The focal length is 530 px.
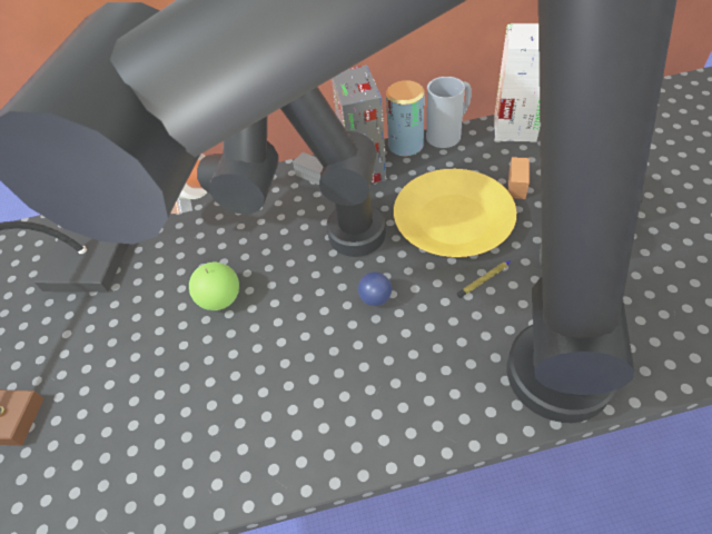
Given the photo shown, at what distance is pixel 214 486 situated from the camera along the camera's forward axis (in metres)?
0.655

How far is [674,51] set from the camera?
4.784ft

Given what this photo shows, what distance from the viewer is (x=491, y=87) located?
1.408m

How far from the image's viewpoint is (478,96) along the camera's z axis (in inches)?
55.95

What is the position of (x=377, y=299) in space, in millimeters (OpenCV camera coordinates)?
(31, 47, 766)

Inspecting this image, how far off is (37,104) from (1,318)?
2.366 feet

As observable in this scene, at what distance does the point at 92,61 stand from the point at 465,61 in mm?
1192

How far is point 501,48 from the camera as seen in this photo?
132.5cm

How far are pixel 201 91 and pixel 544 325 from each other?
1.492 feet

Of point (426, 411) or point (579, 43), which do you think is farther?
point (426, 411)

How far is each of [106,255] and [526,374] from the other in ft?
2.202

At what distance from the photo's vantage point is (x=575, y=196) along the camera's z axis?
41.1 cm

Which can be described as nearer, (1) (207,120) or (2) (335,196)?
(1) (207,120)

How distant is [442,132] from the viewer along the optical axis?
975mm

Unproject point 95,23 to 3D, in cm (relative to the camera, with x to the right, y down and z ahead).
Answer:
(-15.4, -14.3, 31.4)

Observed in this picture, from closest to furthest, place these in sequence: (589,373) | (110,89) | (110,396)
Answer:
(110,89)
(589,373)
(110,396)

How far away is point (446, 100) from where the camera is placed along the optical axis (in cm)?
92.0
